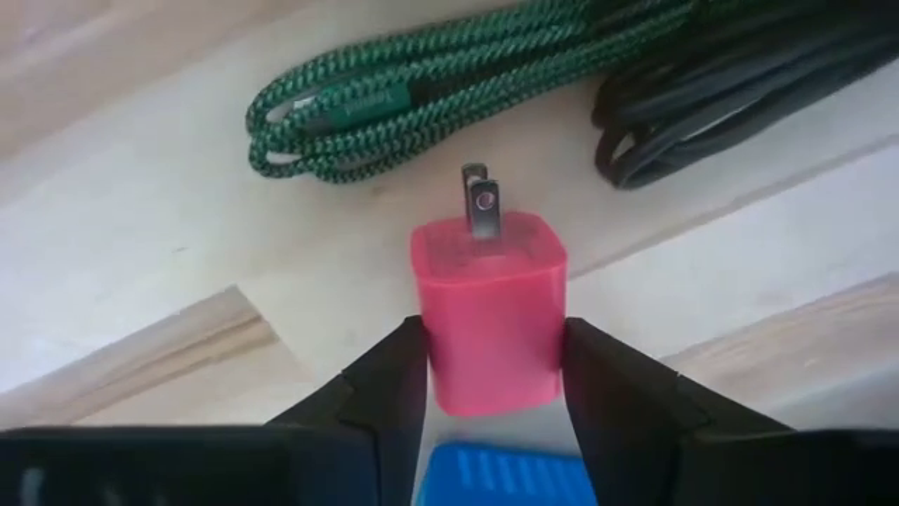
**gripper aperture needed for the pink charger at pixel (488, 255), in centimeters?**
That'd be about 3.0 centimeters.

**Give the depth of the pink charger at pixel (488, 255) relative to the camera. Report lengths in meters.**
0.096 meters from the camera.

